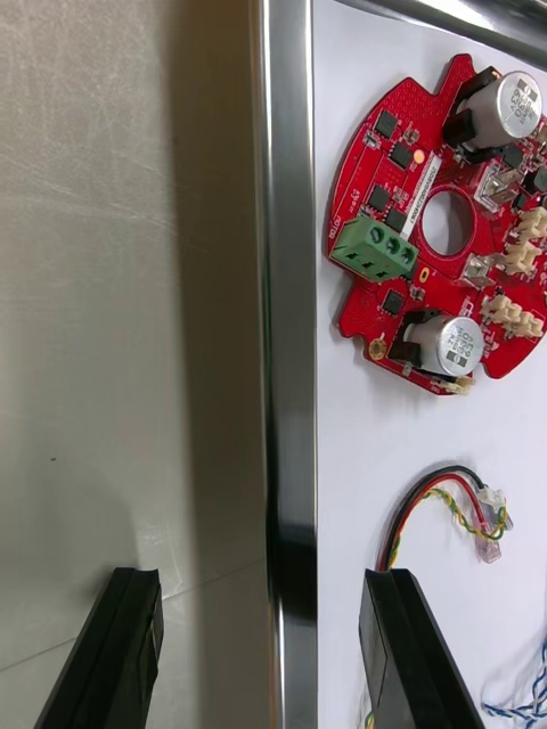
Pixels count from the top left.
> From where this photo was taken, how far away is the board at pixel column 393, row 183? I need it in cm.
about 12.0 centimeters
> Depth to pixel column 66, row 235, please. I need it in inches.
about 3.4 inches
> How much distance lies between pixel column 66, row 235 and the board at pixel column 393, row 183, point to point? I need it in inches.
about 3.3 inches
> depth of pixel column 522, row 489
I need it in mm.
about 187 millimeters
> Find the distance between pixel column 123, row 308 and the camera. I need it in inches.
about 3.8 inches
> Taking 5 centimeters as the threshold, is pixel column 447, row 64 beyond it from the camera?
yes
